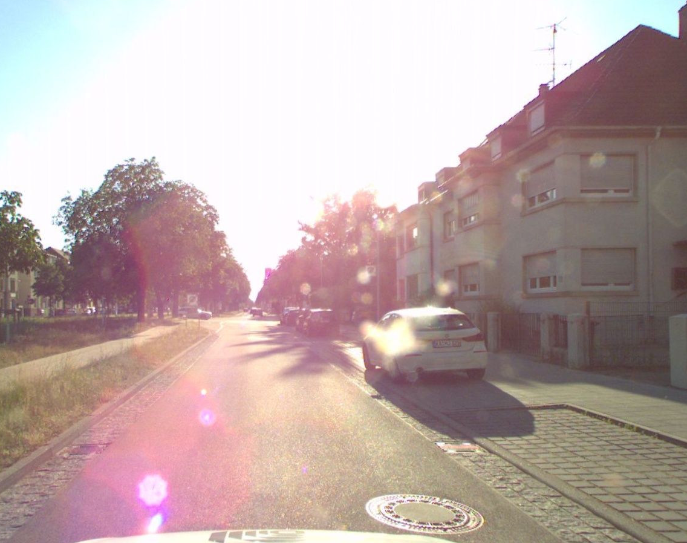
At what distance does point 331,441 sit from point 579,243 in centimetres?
1626

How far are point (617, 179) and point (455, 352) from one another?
1248cm

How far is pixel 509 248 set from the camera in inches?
971

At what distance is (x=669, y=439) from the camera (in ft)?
22.9

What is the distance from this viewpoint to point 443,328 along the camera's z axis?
455 inches

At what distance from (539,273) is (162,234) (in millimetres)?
24588

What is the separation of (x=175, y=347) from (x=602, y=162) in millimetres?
15269

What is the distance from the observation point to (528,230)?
23.1 metres

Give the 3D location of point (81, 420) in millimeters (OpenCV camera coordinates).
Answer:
(-3434, 1923, 7146)

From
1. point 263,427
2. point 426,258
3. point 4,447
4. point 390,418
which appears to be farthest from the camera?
point 426,258

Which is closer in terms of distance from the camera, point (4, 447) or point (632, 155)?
point (4, 447)

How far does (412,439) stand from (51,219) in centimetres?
3647

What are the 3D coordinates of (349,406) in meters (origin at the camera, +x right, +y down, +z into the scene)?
(0.05, 2.02, 8.94)

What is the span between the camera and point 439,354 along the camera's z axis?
11355 millimetres

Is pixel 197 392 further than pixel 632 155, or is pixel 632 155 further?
pixel 632 155

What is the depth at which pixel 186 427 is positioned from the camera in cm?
708

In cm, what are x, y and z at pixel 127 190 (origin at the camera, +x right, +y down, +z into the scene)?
(-1467, -543, 3815)

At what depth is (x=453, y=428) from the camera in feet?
25.2

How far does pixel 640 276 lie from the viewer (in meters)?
20.8

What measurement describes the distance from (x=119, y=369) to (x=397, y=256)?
32.0 m

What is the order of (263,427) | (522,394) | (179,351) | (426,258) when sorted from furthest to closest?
(426,258) → (179,351) → (522,394) → (263,427)

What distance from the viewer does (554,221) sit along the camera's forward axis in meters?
21.3

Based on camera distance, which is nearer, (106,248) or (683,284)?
(683,284)
